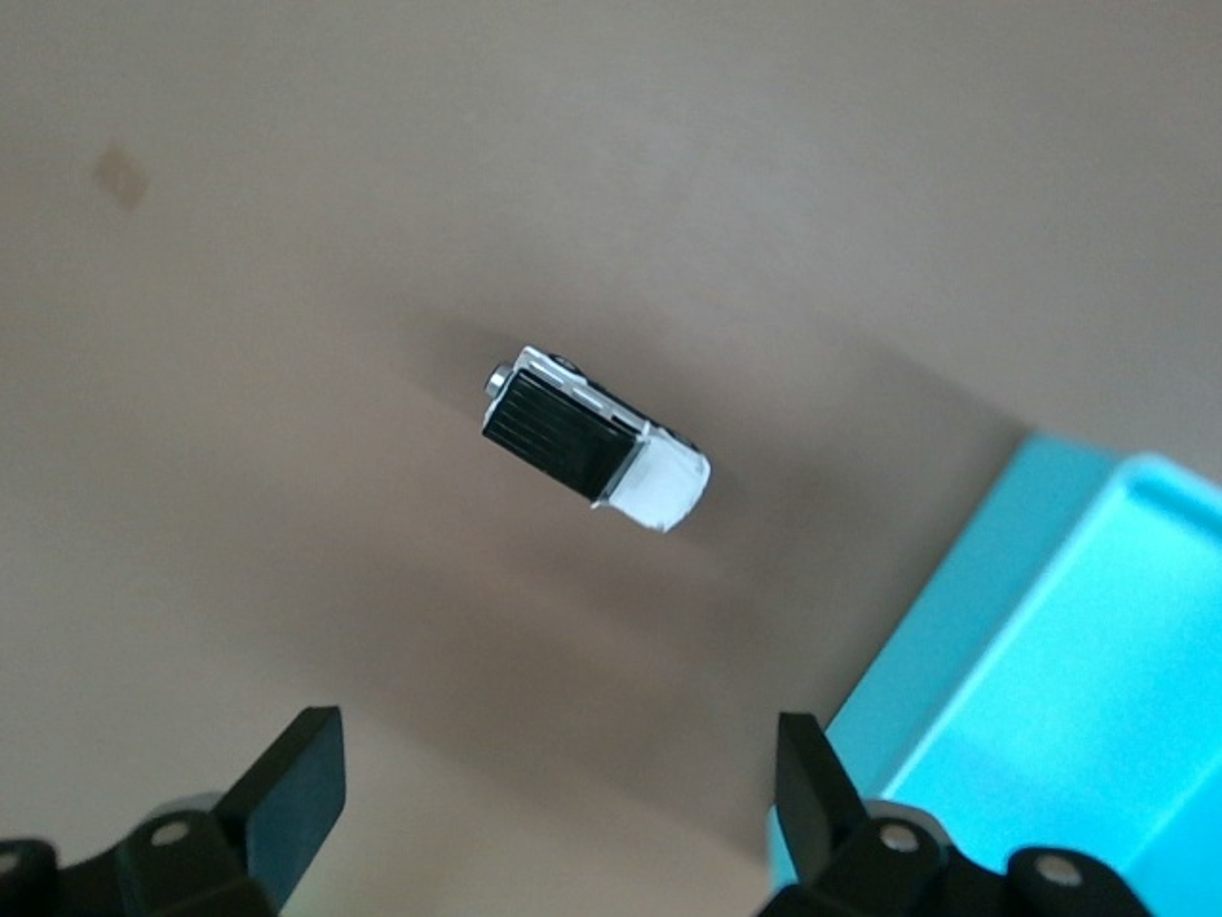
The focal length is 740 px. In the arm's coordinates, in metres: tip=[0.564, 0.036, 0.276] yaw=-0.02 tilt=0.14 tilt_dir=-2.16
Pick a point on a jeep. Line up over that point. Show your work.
Jeep: pixel (592, 440)
Spot straight below the gripper: (623, 475)
Offset right in the picture ≈ -0.015 m
Offset up in the picture ≈ 0.019 m
Picture right, in the arm's axes = (cos(yaw), sin(yaw)) = (cos(-0.02), sin(-0.02)) = (1.000, -0.020)
Picture up, in the arm's axes = (-sin(yaw), cos(yaw)) = (0.020, 1.000)
Move = offset right × picture right + offset up × picture up = -0.015 × (1.000, -0.020) + 0.019 × (0.020, 1.000) = (-0.015, 0.019) m
Target = tip + move = (0.564, 0.036) + (-0.015, 0.019) = (0.549, 0.055) m
Length of the move = √((-0.015)² + 0.019²) = 0.024 m
Lined up before moving (within 0.02 m)? 0.024 ≥ 0.02, so no
